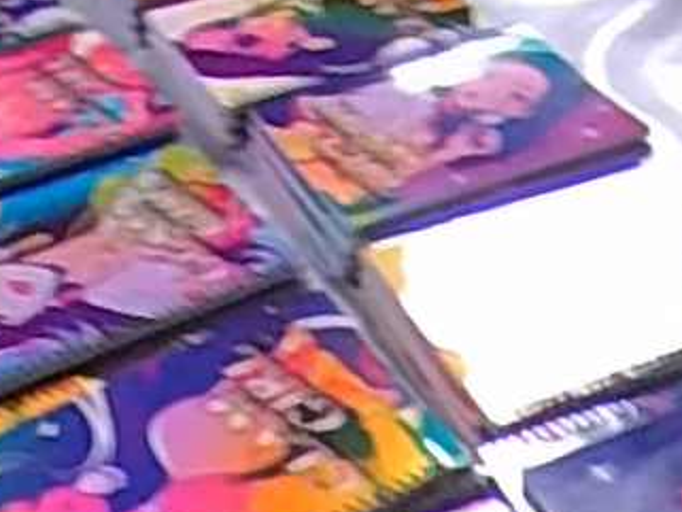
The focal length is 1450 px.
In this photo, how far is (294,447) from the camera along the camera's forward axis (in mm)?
650

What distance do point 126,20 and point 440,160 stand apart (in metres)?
0.276

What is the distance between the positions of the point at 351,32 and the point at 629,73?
0.600 feet

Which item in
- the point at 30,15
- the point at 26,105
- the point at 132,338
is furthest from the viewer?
the point at 30,15

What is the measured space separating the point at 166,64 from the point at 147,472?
368mm

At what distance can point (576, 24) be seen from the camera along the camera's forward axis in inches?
38.35

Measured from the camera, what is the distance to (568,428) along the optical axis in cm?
64.9

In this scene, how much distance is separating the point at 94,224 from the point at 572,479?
30.6cm

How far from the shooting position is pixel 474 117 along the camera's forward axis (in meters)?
0.828

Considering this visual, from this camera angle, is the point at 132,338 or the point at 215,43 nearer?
the point at 132,338

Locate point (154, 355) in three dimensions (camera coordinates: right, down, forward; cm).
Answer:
(-8.7, 4.6, 70.0)

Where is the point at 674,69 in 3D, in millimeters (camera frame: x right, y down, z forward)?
(219, -123, 938)

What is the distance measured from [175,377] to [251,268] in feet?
0.290

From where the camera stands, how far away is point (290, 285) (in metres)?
0.751

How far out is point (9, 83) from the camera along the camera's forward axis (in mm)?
902

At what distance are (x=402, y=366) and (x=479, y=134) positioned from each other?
174 mm

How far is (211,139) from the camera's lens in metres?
0.884

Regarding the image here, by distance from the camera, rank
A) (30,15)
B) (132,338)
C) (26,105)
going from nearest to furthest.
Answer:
(132,338) < (26,105) < (30,15)

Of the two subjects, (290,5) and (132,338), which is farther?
(290,5)

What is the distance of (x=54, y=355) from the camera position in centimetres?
71.0

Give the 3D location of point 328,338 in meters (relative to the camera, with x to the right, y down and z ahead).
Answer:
(-0.006, 0.039, 0.711)

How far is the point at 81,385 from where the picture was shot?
0.693 metres
